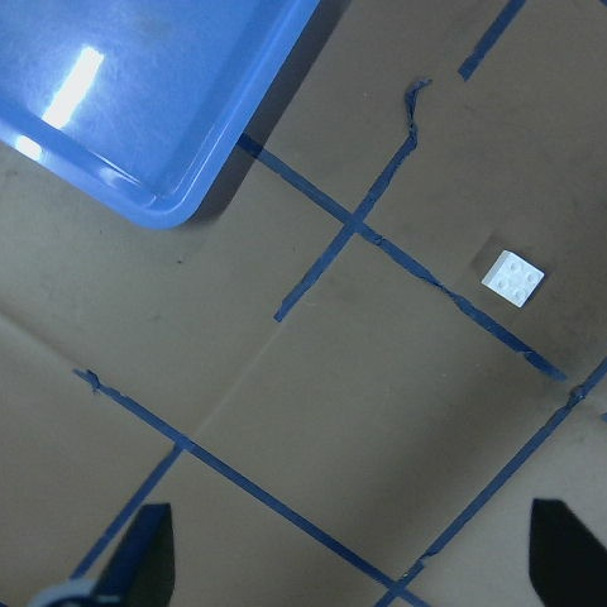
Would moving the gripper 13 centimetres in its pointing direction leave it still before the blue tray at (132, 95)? yep
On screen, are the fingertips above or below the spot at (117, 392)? below
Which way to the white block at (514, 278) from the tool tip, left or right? right
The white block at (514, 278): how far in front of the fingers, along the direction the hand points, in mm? 300 millimetres
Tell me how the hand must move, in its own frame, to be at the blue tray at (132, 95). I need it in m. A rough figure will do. left 0.15 metres, up 0.18 metres, forward 0.31 metres
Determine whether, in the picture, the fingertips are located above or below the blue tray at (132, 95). below
